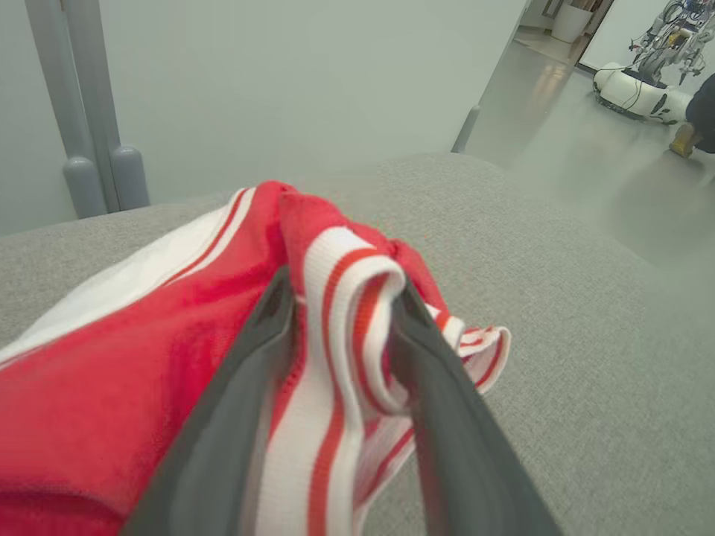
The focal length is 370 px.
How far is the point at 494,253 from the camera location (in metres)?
0.282

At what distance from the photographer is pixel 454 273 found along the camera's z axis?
0.251 metres

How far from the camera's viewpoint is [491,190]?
35.6 cm

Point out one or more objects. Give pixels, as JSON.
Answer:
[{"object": "garment", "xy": [77, 386]}]

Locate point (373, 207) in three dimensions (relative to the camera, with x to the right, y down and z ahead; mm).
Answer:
(12, -46, 277)

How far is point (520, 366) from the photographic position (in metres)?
0.212

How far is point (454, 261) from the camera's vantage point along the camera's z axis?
260 mm

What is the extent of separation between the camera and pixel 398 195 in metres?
0.301

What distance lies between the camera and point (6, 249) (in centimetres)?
16.0

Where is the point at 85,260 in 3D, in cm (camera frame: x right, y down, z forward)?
(-13.6, -0.4, 17.0)

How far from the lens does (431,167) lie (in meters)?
0.356
